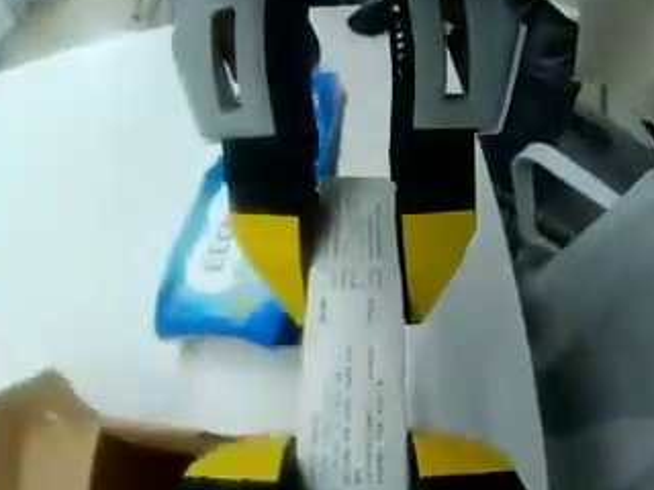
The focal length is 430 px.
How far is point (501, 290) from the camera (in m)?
0.329
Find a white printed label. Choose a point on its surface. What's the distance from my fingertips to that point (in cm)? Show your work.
Where the fingertips would meet: at (342, 409), depth ≈ 12.4 cm
White printed label: at (350, 446), depth ≈ 10.0 cm
Forward = object depth − fingertip depth = 10.0 − 12.4 = -2.4 cm
Right of the fingertips ≈ 0.3 cm
Down from the fingertips ≈ 0.1 cm
Total distance = √(forward² + right² + down²) = √((-2.4)² + 0.3² + 0.1²) = 2.4 cm
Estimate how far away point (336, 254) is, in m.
0.135
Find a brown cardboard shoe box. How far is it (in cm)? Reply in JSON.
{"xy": [41, 450], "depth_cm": 23.2}
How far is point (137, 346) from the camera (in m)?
0.308
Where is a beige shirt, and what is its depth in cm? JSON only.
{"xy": [632, 58], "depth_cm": 53.3}
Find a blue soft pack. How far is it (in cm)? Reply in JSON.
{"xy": [209, 292], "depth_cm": 29.0}
